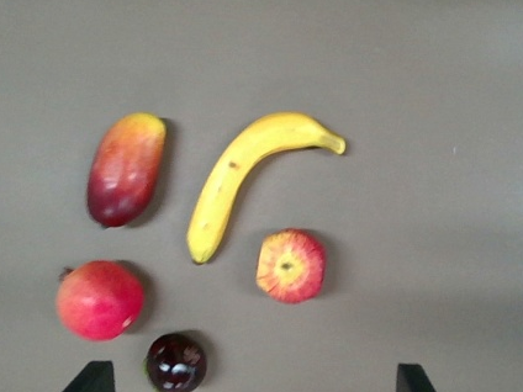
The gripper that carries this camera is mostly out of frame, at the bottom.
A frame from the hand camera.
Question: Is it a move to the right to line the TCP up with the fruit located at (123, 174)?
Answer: no

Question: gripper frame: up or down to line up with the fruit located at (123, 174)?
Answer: In gripper coordinates, pointing straight at the fruit located at (123, 174) requires the gripper to move up.

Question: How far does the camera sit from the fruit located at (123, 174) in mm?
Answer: That's 462 mm.

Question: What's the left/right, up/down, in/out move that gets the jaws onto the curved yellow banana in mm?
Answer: Travel 8 mm right, 109 mm up and 311 mm forward.

